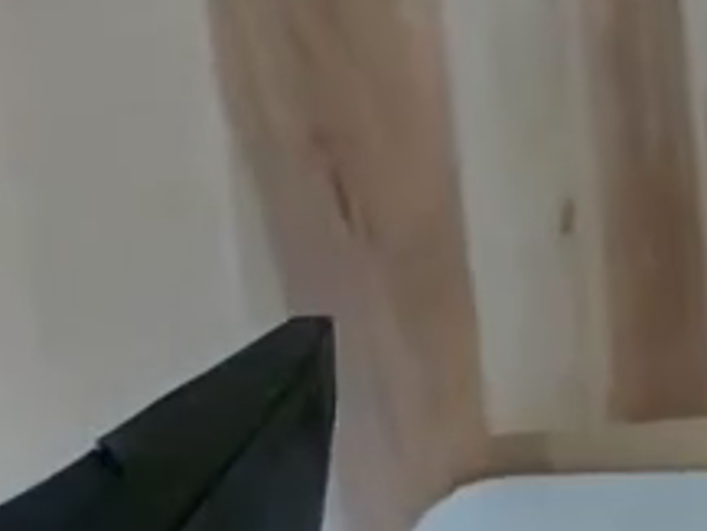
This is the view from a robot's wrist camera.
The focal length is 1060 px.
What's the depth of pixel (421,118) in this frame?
The depth is 19.5 centimeters.

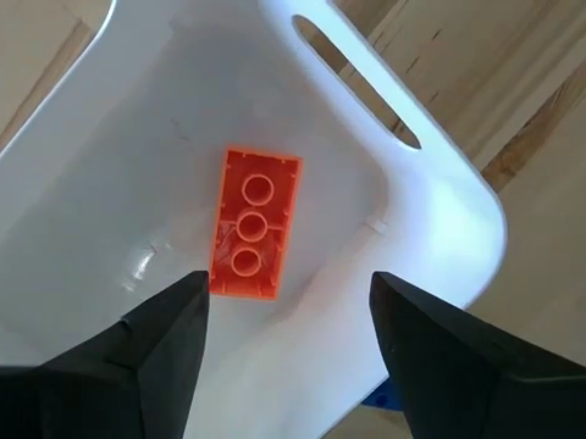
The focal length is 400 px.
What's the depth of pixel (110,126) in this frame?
The depth is 16.6 centimeters.

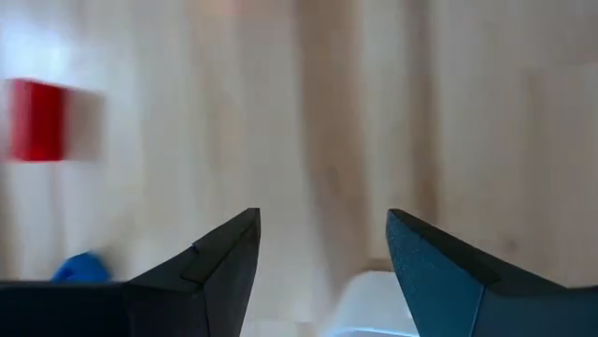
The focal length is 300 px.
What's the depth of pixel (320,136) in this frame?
The depth is 20.3 centimeters.

